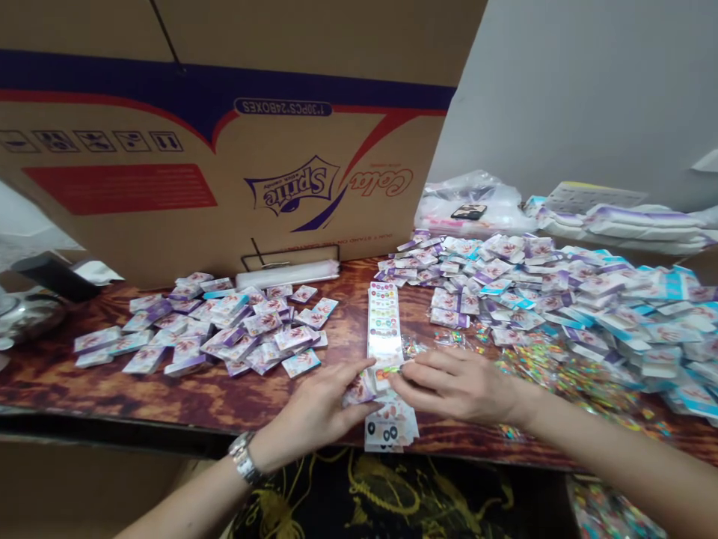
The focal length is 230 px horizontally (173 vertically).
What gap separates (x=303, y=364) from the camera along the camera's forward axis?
419 millimetres

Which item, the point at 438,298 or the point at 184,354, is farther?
the point at 438,298

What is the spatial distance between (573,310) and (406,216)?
0.468m

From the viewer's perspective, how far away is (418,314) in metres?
0.549

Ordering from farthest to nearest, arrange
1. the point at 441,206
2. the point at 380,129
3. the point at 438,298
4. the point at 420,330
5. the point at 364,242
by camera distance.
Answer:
1. the point at 441,206
2. the point at 364,242
3. the point at 438,298
4. the point at 420,330
5. the point at 380,129

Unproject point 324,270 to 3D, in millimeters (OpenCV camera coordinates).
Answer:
(-90, 4, 607)

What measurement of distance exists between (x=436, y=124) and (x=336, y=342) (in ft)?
1.938

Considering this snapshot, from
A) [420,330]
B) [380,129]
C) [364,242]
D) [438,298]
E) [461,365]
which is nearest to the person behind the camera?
[461,365]

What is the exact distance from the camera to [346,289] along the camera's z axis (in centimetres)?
60.3

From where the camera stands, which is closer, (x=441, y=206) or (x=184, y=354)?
(x=184, y=354)

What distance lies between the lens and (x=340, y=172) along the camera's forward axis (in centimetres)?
45.8

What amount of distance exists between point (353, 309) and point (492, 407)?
1.217ft

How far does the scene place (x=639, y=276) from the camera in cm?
48.5

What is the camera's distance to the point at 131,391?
0.398 m

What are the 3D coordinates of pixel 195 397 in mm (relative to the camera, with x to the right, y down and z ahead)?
(-272, 282, 389)

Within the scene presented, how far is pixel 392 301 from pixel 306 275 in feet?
0.754

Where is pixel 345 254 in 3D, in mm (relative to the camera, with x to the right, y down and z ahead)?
(-38, -53, 659)

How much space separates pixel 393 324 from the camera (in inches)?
18.19

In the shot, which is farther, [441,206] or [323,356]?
[441,206]

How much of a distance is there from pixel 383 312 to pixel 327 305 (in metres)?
0.133

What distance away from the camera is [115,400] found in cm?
38.8

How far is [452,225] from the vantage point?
26.67 inches

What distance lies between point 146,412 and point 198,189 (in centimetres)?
48.5
